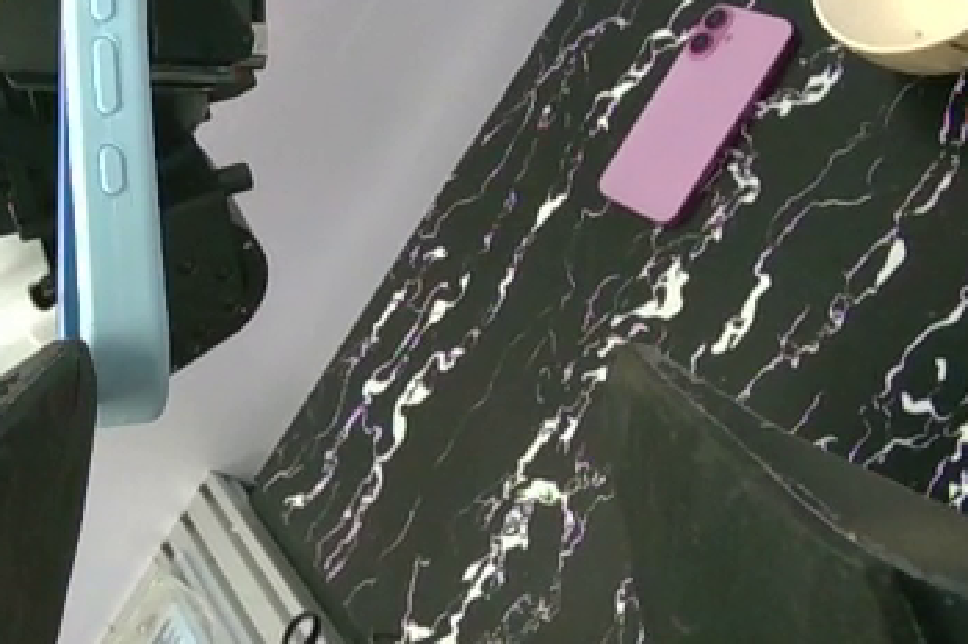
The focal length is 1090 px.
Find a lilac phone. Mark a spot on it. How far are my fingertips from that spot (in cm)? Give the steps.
Where the fingertips would meet: pixel (349, 365), depth ≈ 14.9 cm
Lilac phone: pixel (728, 62), depth ≈ 67.9 cm
Ahead = object depth - fingertip depth = 67.9 - 14.9 = 53.0 cm
Right of the fingertips ≈ 23.2 cm
Down from the fingertips ≈ -12.1 cm
Distance = √(ahead² + right² + down²) = √(53.0² + 23.2² + (-12.1)²) = 59.1 cm
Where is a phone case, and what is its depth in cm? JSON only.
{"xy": [109, 200], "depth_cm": 15.2}
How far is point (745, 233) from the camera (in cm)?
62.4
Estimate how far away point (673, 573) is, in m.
0.115
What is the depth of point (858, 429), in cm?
52.9
